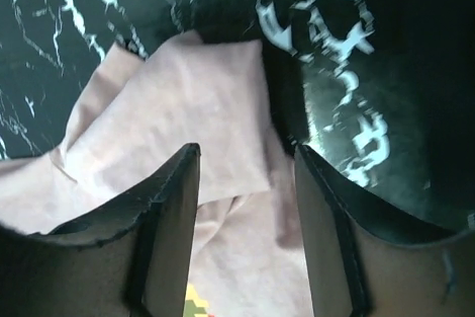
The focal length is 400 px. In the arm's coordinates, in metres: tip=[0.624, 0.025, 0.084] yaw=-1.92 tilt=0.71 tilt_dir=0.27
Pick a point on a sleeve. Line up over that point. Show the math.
Sleeve: at (196, 105)
Going straight down, the gripper lands at: (305, 101)
Offset right in the image ≈ -0.045 m
Offset up in the image ≈ 0.002 m
Image right, in the arm's axes = (cos(yaw), sin(yaw)) = (cos(-1.92), sin(-1.92)) = (-0.342, -0.940)
Image up, in the arm's axes = (-sin(yaw), cos(yaw)) = (0.940, -0.342)
Move = offset right × image right + offset up × image up = -0.045 × (-0.342, -0.940) + 0.002 × (0.940, -0.342) = (0.017, 0.042) m
Goal = tip + move = (0.624, 0.025) + (0.017, 0.042) = (0.641, 0.067) m
Distance to move = √(0.017² + 0.042²) = 0.045 m
Lined up already (within 0.02 m)? 0.045 ≥ 0.02, so no
